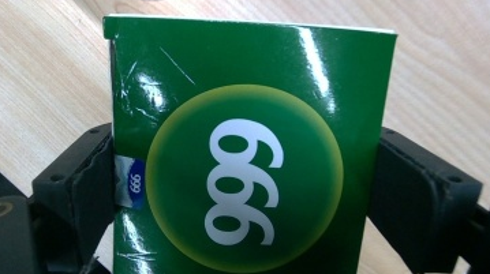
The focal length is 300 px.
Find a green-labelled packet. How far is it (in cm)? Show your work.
Location: (249, 98)
Edges: (115, 147), (376, 147)
Size in pixels = 376 - 115 = 261 px
Actual size ≈ 7.2 cm
Distance = focal length × actual size / size in pixels = 300 × 7.2 / 261 = 8.3 cm
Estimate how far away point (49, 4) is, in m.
0.191
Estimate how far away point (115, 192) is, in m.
0.086
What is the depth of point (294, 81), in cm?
7.7
